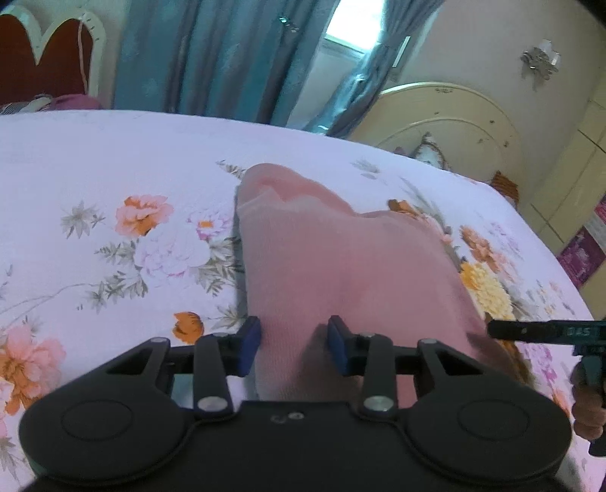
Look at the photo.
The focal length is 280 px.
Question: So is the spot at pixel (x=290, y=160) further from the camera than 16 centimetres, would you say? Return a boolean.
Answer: True

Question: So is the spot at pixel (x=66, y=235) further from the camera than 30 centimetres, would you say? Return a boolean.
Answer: False

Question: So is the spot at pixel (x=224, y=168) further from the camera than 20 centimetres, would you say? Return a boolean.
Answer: True

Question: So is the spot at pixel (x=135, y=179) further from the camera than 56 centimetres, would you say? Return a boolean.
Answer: False

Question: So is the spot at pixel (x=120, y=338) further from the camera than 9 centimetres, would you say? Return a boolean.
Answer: True

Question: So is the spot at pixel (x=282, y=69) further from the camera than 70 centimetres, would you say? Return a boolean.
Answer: True

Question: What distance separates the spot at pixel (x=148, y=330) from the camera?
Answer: About 15.9 centimetres.

